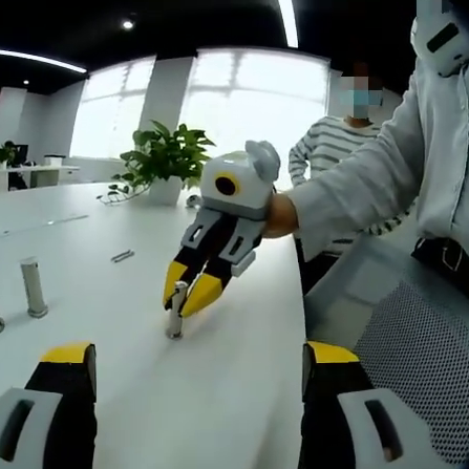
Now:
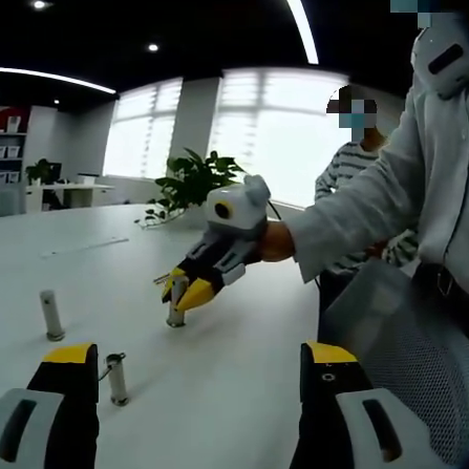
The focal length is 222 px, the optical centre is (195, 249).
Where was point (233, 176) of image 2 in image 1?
[203, 151]
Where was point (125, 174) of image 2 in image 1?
[92, 155]
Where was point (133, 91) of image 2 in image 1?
[104, 70]
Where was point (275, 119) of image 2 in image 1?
[248, 99]
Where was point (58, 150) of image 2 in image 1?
[25, 132]
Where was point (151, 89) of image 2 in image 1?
[122, 68]
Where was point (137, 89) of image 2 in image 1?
[108, 68]
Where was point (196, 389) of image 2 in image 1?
[170, 396]
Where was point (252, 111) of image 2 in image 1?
[224, 91]
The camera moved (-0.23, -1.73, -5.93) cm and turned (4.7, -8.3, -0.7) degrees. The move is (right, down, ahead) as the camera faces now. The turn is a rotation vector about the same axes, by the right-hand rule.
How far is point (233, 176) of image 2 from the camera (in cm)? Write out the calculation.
Same point in image 1: (203, 151)
Lens distortion: too large to triangulate
Depth by eye ~ 96.0 cm
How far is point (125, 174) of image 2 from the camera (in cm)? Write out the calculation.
Same point in image 1: (92, 155)
Lens distortion: too large to triangulate
Depth by eye ~ 376.7 cm
